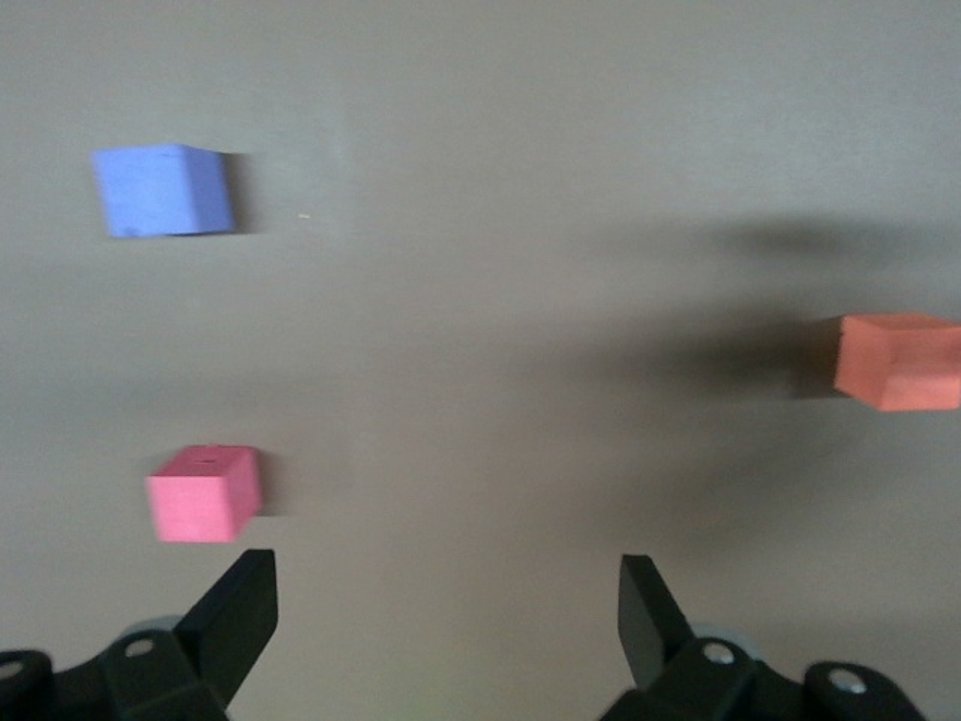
Operator: How much left-right adjustment before the fingers are lined up with the pinkish-red cube at [204, 491]?
1: left 21 cm 2: right 21 cm
Robot: 1: left 21 cm
Operator: Using the camera on the wrist, should the hand be nudged up or down to point right at the purple-blue cube at [158, 188]?
1: down 2: up
Robot: 2: up
Operator: What is the distance between the camera and the pinkish-red cube at [204, 491]?
1: 46 cm 2: 5 cm 3: 22 cm 4: 11 cm
Robot: 1: 46 cm
Operator: Relative to the TCP, is the purple-blue cube at [158, 188] off to the right?
1: Yes 2: No
Robot: 2: No
Operator: how much do i slide the jaws over and up or down so they're lined up on the orange block
1: left 31 cm, up 4 cm 2: right 31 cm, up 4 cm 3: right 31 cm, down 4 cm 4: left 31 cm, down 4 cm
Robot: 2: right 31 cm, up 4 cm
